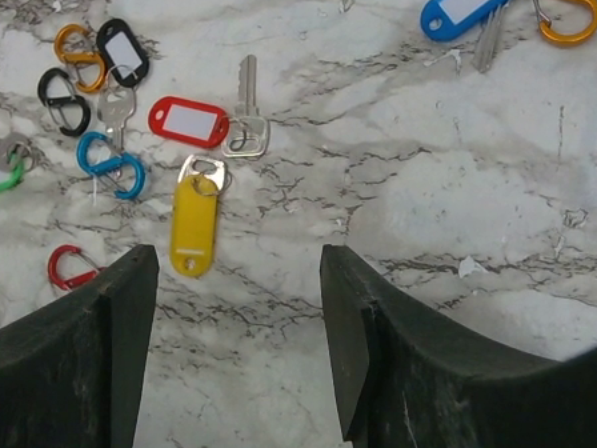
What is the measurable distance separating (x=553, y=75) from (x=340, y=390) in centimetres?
16.2

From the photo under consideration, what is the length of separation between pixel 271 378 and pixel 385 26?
0.167m

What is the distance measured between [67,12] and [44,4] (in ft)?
0.070

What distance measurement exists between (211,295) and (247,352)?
31 millimetres

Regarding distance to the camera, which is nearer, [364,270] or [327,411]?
[364,270]

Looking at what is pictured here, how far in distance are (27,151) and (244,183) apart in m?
0.142

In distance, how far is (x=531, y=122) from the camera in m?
0.215

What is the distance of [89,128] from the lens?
0.284 metres

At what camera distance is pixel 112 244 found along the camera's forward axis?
26.9cm

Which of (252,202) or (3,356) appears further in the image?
(252,202)

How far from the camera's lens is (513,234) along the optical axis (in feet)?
0.694

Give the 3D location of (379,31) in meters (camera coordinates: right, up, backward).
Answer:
(0.037, 0.089, -0.239)

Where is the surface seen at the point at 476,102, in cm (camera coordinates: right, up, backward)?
(7.4, 5.1, -22.2)

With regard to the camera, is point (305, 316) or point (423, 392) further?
point (305, 316)

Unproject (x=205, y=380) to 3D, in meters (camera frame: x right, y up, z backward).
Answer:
(-0.043, -0.072, -0.243)

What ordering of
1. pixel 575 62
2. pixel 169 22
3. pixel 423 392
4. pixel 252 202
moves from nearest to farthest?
pixel 423 392 < pixel 575 62 < pixel 252 202 < pixel 169 22

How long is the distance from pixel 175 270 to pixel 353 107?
11.5 centimetres

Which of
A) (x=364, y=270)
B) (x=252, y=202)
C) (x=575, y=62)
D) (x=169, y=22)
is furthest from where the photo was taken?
(x=169, y=22)

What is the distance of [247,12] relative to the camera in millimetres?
262

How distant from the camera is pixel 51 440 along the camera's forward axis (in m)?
0.072

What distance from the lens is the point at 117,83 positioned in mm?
281

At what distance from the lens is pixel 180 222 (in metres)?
0.251

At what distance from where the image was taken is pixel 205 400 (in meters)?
0.242
